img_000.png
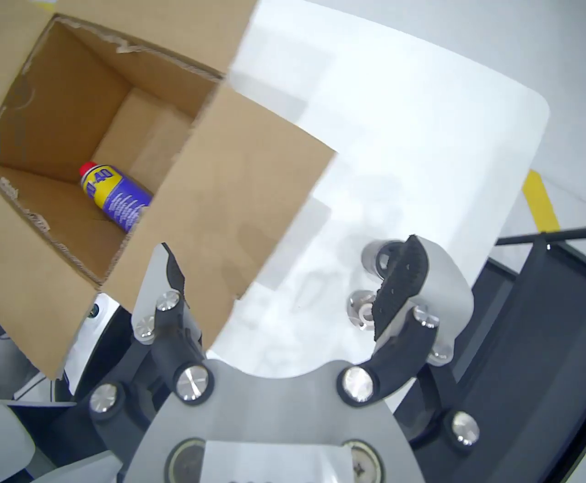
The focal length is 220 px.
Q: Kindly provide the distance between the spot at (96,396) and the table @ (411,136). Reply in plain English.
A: It comes to 15.8 inches.
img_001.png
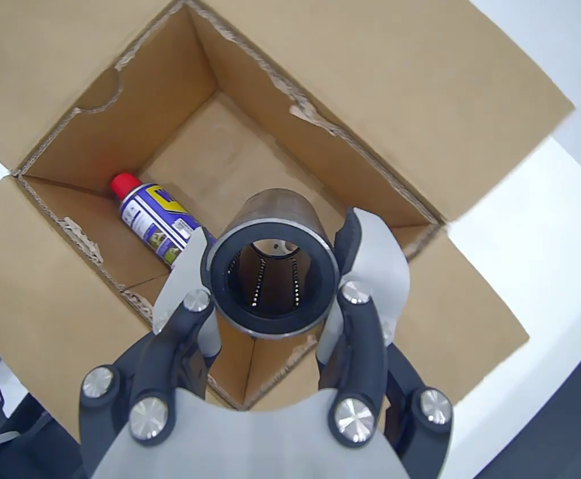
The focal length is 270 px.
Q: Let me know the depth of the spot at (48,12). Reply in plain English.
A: Roughly 7.7 inches.
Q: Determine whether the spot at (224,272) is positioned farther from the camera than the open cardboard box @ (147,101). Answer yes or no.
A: no
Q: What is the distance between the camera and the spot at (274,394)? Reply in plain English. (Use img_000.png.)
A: Approximately 2.2 inches.
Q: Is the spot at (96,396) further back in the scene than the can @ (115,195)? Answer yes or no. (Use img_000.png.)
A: no
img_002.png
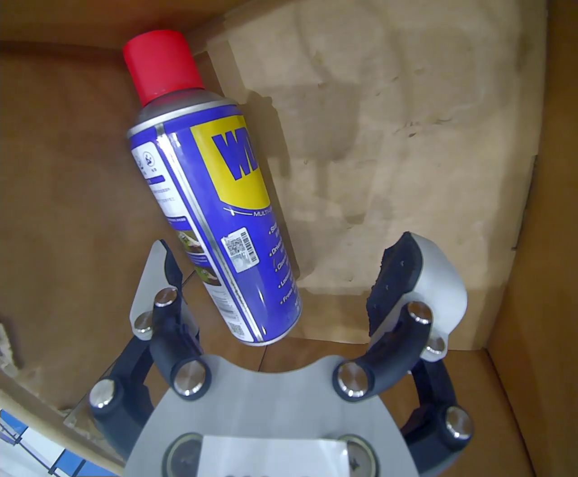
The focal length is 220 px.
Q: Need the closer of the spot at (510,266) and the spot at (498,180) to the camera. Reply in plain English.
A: I'd say the spot at (498,180).
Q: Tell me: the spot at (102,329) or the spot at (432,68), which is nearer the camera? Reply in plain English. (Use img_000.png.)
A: Going with the spot at (432,68).
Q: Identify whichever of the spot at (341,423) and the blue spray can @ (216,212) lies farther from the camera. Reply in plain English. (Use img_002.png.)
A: It's the blue spray can @ (216,212).
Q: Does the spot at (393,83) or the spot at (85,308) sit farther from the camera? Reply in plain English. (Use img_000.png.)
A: The spot at (393,83) sits farther back.
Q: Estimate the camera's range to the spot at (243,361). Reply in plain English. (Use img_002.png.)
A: I'd estimate 7.7 inches.
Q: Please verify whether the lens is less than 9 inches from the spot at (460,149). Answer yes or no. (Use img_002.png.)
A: yes
